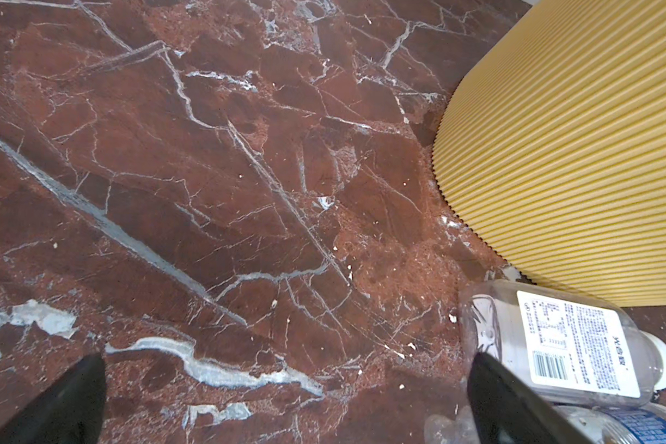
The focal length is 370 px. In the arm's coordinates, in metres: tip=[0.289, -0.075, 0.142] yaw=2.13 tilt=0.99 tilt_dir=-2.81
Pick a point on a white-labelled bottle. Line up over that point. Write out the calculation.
White-labelled bottle: pixel (569, 347)
Where the gripper would land: (203, 378)
Offset right in the image ≈ 0.234 m
Offset up in the image ≈ 0.015 m
Image right, in the arm's axes = (cos(yaw), sin(yaw)) = (cos(2.13), sin(2.13)) = (-0.531, 0.848)
Image up, in the arm's axes = (-sin(yaw), cos(yaw)) = (-0.848, -0.531)
Move = offset right × image right + offset up × image up = 0.234 × (-0.531, 0.848) + 0.015 × (-0.848, -0.531) = (-0.137, 0.190) m
Target = tip + move = (0.289, -0.075) + (-0.137, 0.190) = (0.152, 0.115) m
Length of the move = √((-0.137)² + 0.190²) = 0.234 m
Already lined up (within 0.02 m)? 0.234 ≥ 0.02, so no
